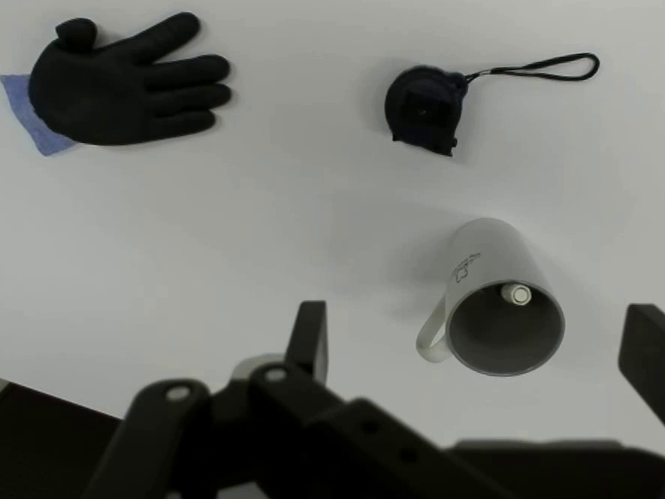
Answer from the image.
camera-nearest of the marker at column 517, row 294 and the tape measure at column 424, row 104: the marker
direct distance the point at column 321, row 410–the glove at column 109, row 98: 43.3 centimeters
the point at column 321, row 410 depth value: 10.1 centimeters
